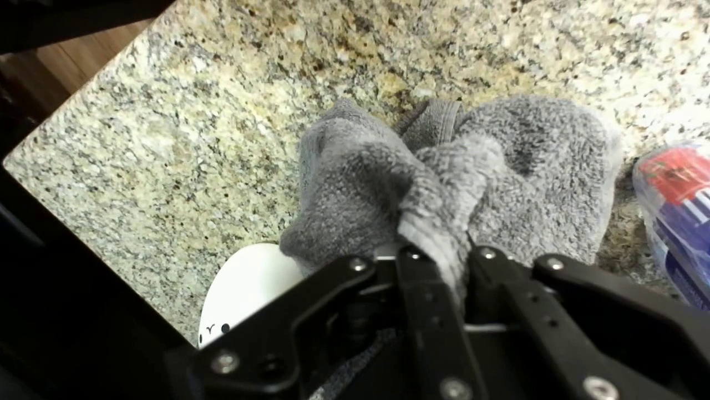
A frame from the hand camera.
(1) Nearer to camera: the granite counter @ (222, 139), or the printed plastic package @ (674, 222)?
Solution: the printed plastic package
(2) Nearer to camera: pixel (46, 39), or pixel (277, 210)?
Solution: pixel (277, 210)
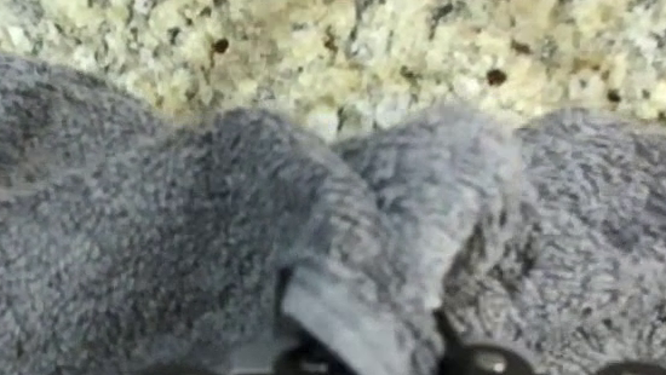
(3) Nearer to camera: pixel (397, 313), or pixel (53, 55)?
Solution: pixel (397, 313)
(4) Nearer to camera: pixel (125, 69), or pixel (343, 224)?
Solution: pixel (343, 224)
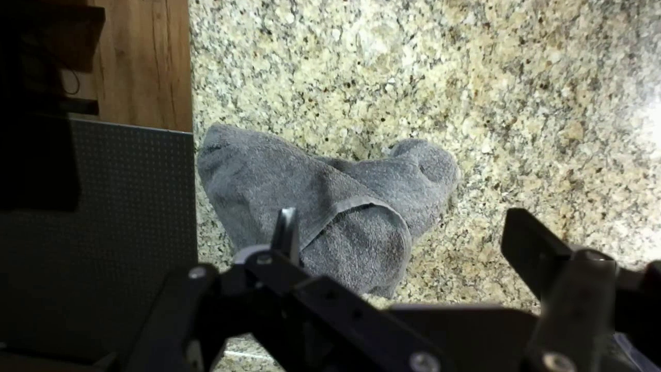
(5) Nearer to camera: the grey towel @ (289, 181), or pixel (169, 183)?
Solution: the grey towel @ (289, 181)
(6) Nearer to camera: pixel (565, 201), or pixel (334, 251)?
Solution: pixel (334, 251)
